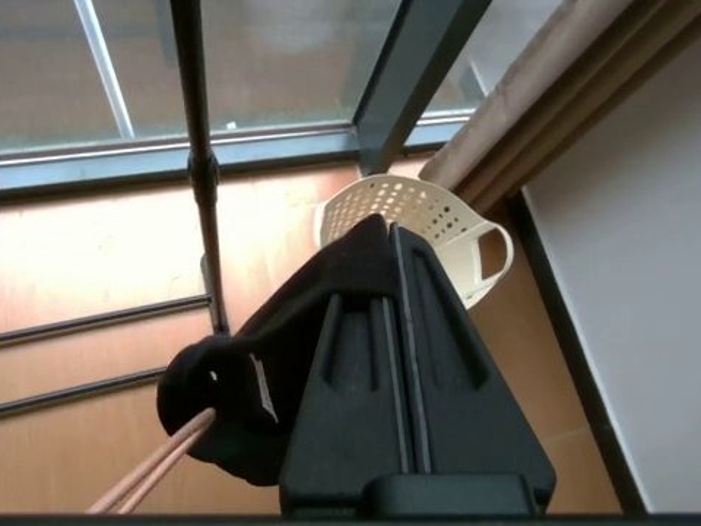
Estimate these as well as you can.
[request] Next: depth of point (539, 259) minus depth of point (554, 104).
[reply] 0.461 meters
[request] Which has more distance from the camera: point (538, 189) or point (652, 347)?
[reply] point (538, 189)
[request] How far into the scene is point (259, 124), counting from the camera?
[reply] 1.363 meters
